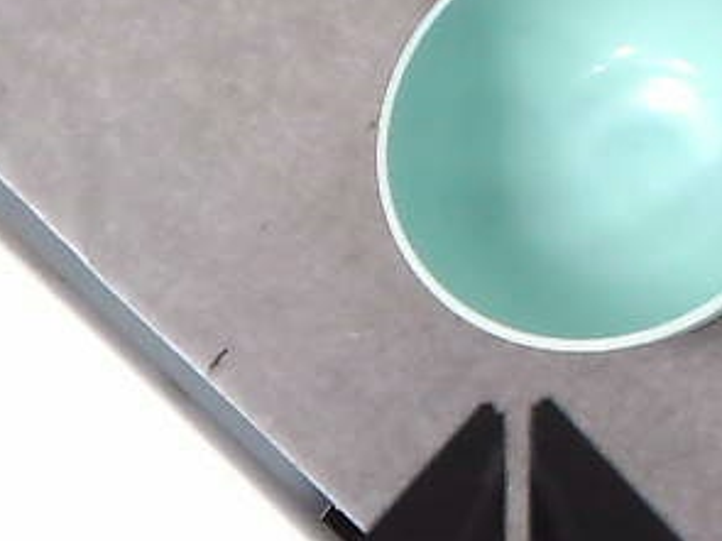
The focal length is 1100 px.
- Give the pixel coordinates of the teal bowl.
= (608, 135)
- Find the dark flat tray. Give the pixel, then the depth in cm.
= not visible
